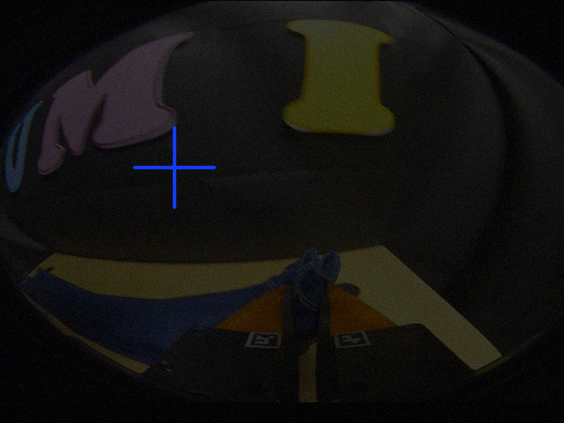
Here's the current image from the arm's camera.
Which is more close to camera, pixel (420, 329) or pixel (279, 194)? pixel (420, 329)
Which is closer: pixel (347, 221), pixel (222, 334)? pixel (222, 334)
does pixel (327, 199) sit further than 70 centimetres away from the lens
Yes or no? No
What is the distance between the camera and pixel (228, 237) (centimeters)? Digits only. 34.2
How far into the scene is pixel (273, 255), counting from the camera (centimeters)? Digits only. 38.5
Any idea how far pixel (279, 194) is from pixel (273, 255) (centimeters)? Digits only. 14.9
